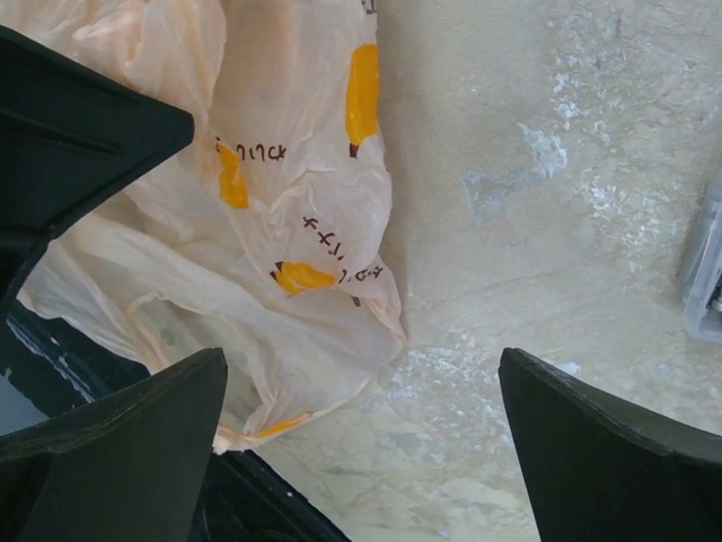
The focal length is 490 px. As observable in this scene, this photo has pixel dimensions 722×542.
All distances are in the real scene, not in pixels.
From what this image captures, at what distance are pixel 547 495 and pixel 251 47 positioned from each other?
22.7cm

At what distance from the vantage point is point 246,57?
0.790 ft

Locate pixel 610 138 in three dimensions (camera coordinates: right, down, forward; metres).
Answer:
(0.127, -0.067, 0.247)

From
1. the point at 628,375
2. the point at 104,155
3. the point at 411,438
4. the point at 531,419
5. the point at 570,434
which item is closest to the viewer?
the point at 570,434

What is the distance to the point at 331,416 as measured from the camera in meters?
0.335

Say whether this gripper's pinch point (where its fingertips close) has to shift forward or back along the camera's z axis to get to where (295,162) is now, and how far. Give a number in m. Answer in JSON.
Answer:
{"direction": "forward", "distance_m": 0.094}

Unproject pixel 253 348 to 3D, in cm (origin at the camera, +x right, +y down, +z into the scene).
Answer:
(-6.8, 4.9, 31.1)

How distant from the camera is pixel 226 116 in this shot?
246 millimetres

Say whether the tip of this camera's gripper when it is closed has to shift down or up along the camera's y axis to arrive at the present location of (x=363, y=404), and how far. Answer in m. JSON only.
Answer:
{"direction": "down", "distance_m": 0.061}

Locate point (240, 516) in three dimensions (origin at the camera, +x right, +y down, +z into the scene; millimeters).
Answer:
(-92, 187, 369)

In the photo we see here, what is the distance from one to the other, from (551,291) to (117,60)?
237mm

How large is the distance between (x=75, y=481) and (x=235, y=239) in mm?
213

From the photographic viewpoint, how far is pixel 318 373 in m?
0.310

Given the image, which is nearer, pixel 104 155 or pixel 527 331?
pixel 104 155

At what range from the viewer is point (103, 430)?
82mm

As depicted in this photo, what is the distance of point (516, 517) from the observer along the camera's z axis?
0.319 meters

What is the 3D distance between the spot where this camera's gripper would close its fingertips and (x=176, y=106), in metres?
0.133

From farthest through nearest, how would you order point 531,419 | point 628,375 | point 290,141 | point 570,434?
point 628,375 → point 290,141 → point 531,419 → point 570,434

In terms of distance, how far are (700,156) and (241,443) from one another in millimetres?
324

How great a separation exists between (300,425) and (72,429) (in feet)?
0.884

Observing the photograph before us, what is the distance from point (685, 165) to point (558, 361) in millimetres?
123

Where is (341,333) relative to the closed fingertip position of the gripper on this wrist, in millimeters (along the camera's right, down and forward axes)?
(-12, 10, 150)

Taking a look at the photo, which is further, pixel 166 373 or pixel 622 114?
pixel 622 114

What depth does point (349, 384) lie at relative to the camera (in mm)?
311

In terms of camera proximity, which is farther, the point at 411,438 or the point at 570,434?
the point at 411,438

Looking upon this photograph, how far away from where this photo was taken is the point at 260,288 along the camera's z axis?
285mm

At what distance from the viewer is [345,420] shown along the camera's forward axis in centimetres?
33.3
